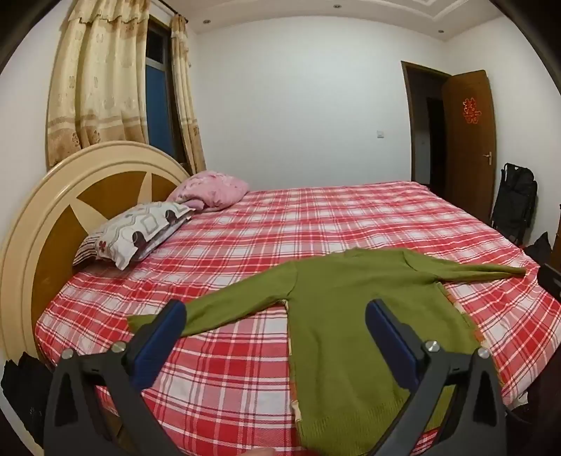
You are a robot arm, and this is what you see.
point (182, 142) depth value: 143.6 cm.
point (205, 200) depth from viewpoint: 112.7 cm.
spatial distance point (172, 102) to point (216, 158): 64.3 cm.
point (216, 158) depth value: 174.2 cm.
